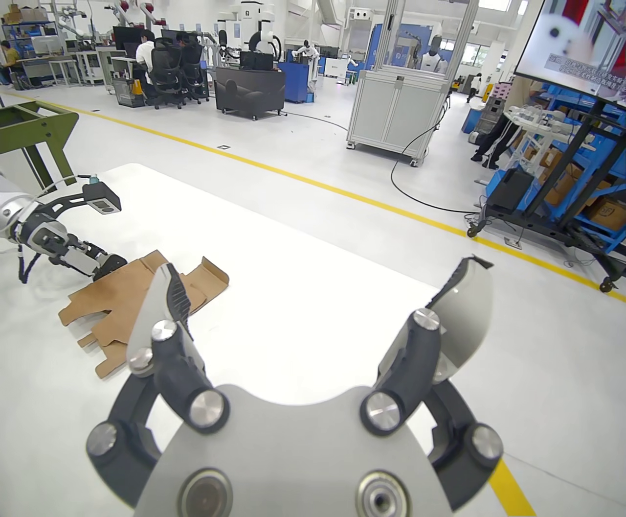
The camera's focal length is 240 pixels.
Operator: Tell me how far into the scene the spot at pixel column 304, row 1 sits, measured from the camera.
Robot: 187.2 inches.
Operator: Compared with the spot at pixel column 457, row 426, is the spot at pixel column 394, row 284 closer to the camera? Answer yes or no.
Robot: No.
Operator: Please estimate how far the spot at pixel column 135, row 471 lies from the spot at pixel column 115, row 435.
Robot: 0.5 inches.
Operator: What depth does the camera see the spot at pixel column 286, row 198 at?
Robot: 77.6 inches.
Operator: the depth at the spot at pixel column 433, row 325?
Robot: 2.8 inches.
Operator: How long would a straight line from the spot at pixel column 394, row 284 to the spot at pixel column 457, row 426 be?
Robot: 16.6 inches.
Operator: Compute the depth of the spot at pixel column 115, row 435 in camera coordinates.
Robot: 2.5 inches.
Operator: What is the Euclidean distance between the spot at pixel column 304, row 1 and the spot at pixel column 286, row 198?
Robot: 230.7 inches.
